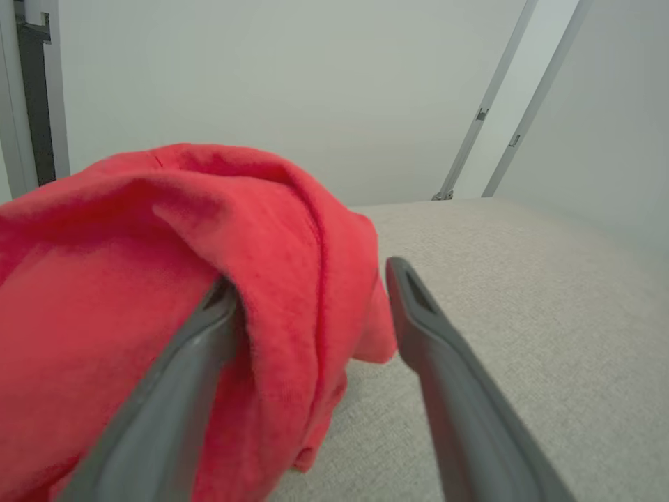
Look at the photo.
- For this image, determine the depth of the surface at (603, 450). (in cm)
- 21.7 centimetres
- What is the distance between the camera and the surface at (70, 21) (cm)?
- 37.8 centimetres
- depth from camera for the surface at (665, 54)
(in cm)
- 70.7 centimetres
- If I'm looking through this camera, how far away is the surface at (479, 272) (cm)?
- 39.0 centimetres
- Less than 100 centimetres between the lens and the surface at (49, 128)? True or false?
- true
